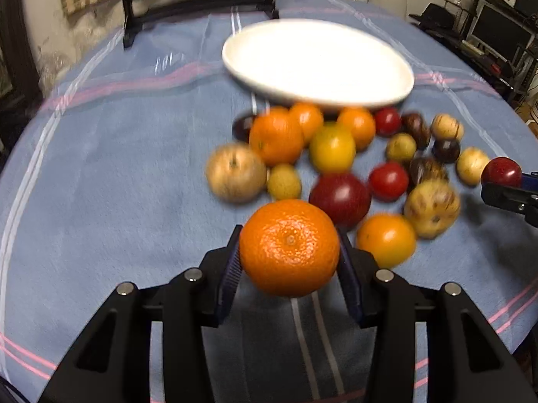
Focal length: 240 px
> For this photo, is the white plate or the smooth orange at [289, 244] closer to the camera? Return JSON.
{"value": "smooth orange"}
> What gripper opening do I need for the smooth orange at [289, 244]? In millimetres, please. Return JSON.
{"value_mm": 42}
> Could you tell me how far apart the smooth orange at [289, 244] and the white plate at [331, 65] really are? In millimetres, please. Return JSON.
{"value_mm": 288}
